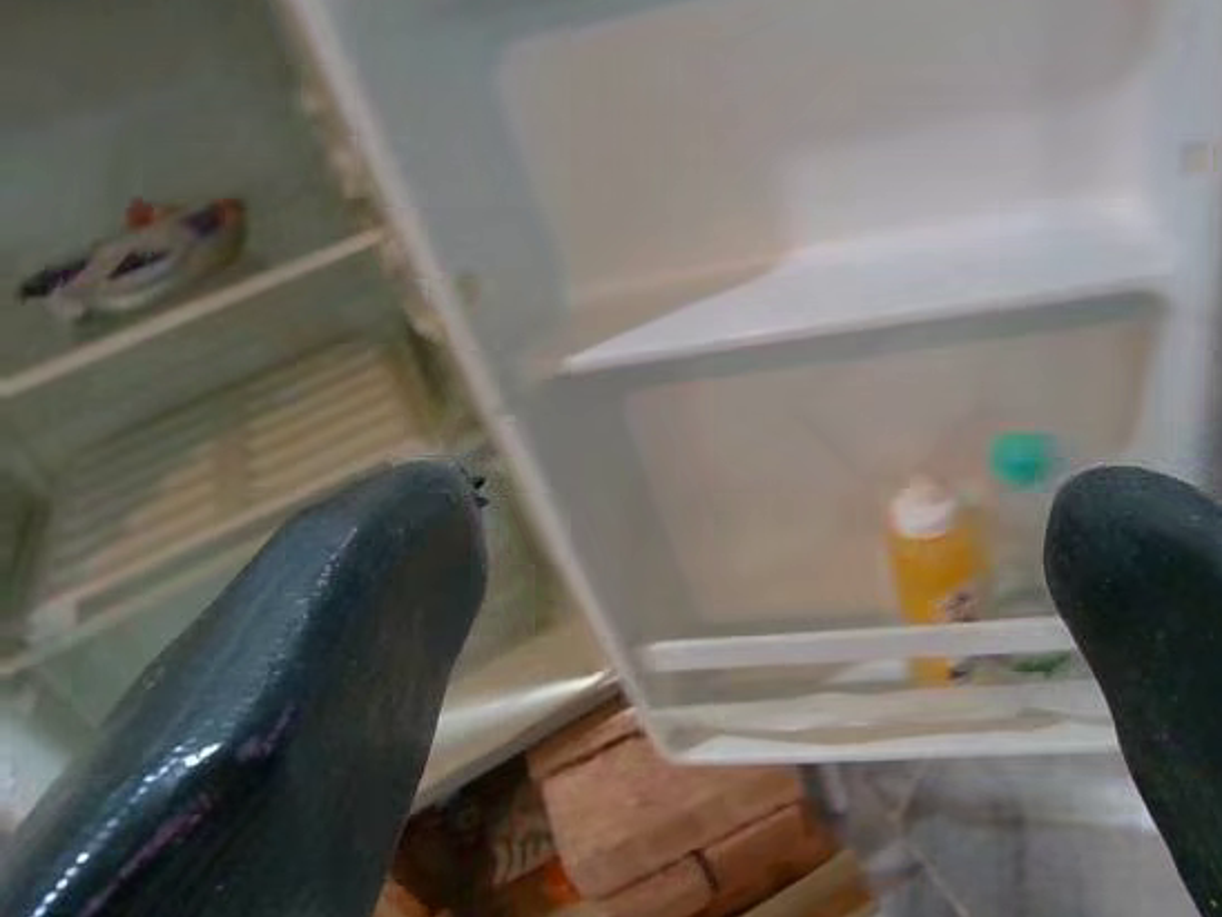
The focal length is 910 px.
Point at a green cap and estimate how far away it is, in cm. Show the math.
Location: (1022, 456)
Edges: (991, 460), (1053, 460)
Size in the image = 1053 - 991 = 62 px
Actual size: about 3.4 cm
Distance = focal length * actual size / size in the image = 910 * 3.4 / 62 = 49.9 cm
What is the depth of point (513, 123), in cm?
46.5
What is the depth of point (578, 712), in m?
0.82
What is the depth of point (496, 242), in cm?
46.8
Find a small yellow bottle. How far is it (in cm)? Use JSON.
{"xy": [933, 536], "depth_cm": 53.9}
